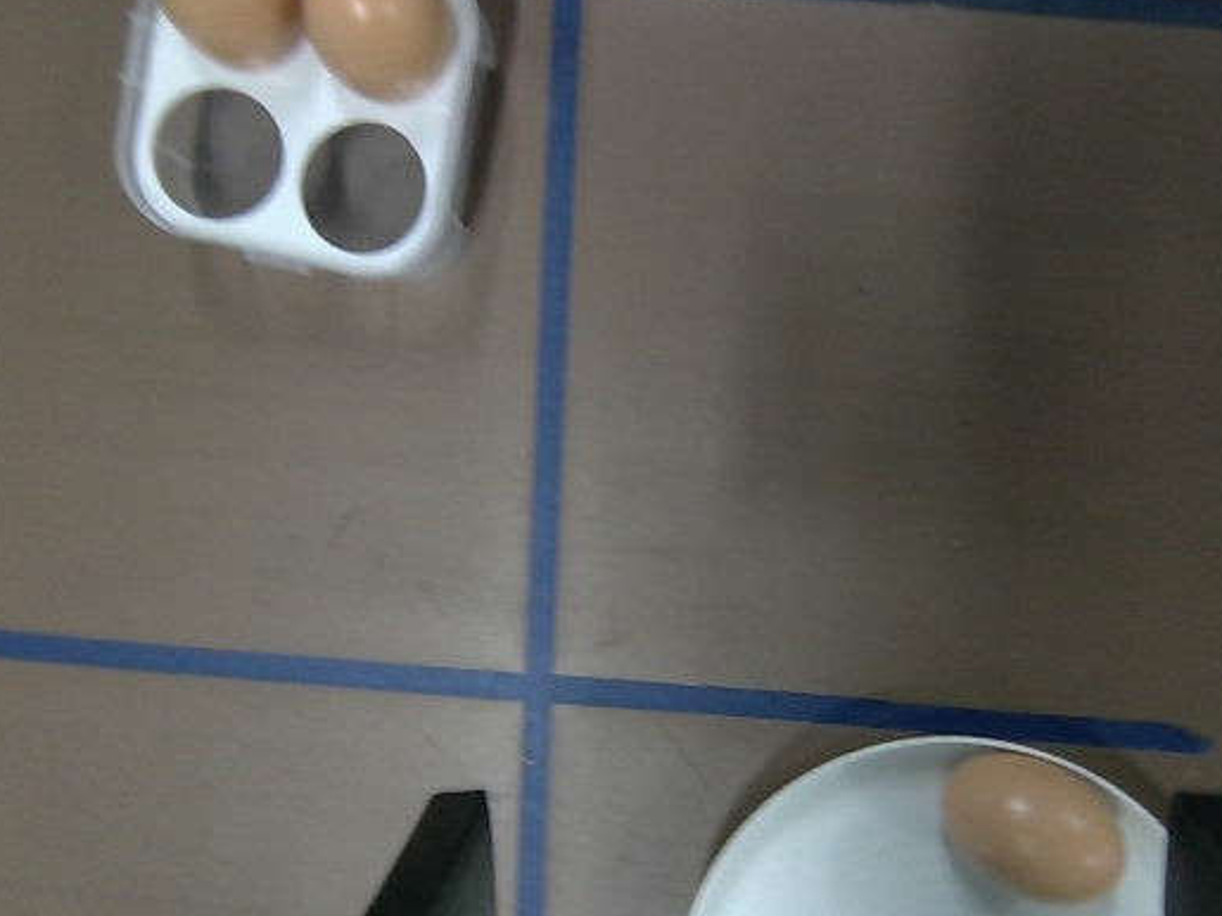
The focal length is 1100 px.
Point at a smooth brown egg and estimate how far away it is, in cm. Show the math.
Location: (1026, 819)
Edges: (949, 777), (1120, 875)
Apparent span = sqrt((1120 - 949)^2 + (875 - 777)^2) = 197 px
Physical span ≈ 6.0 cm
Distance = focal length * physical span / apparent span = 1100 * 6.0 / 197 = 33.5 cm
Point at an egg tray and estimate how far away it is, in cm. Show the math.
Location: (276, 164)
Edges: (126, 60), (472, 118)
Apparent span = sqrt((472 - 126)^2 + (118 - 60)^2) = 351 px
Physical span ≈ 10.5 cm
Distance = focal length * physical span / apparent span = 1100 * 10.5 / 351 = 32.9 cm
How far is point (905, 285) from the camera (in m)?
0.36
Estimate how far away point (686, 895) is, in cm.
37.9
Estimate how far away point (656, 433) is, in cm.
36.9
